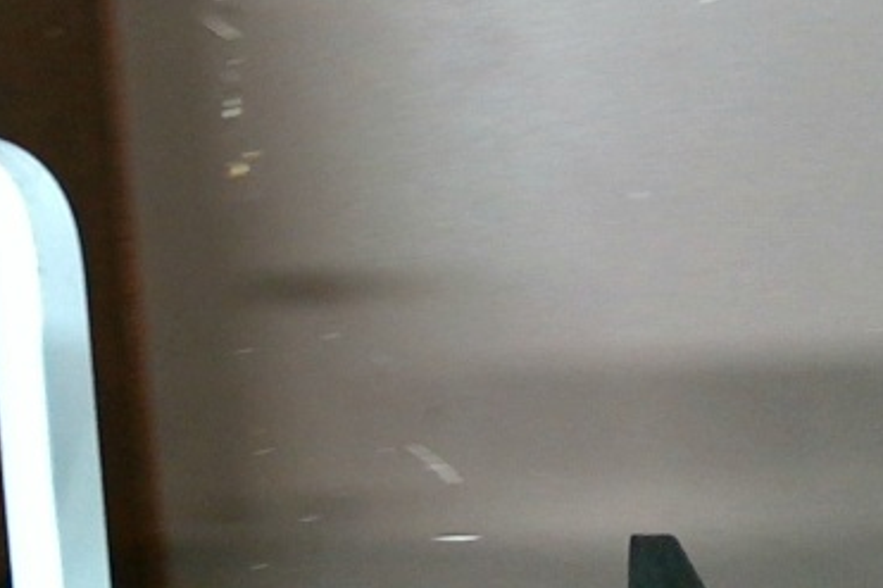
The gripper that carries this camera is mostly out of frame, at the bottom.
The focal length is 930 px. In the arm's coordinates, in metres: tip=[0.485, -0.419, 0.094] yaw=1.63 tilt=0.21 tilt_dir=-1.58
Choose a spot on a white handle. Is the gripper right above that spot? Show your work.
White handle: pixel (8, 191)
Spot straight below the gripper: (459, 410)
Offset right in the image: about -0.034 m
Offset up in the image: about 0.070 m
Image right, in the arm's axes = (cos(yaw), sin(yaw)) = (cos(1.63), sin(1.63)) = (-0.059, 0.998)
Image up, in the arm's axes = (-sin(yaw), cos(yaw)) = (-0.998, -0.059)
Move = offset right * image right + offset up * image up = -0.034 * (-0.059, 0.998) + 0.070 * (-0.998, -0.059) = (-0.068, -0.038) m
New position = tip + move = (0.485, -0.419) + (-0.068, -0.038) = (0.417, -0.457) m
Length of the move = sqrt((-0.068)^2 + (-0.038)^2) = 0.078 m
Lined up (within 0.02 m)? 0.078 >= 0.02, so no
